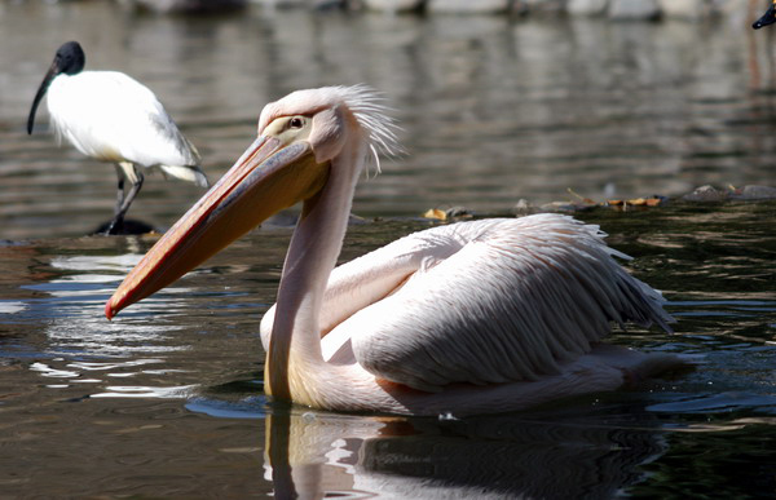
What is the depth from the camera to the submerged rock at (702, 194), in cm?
1584.4
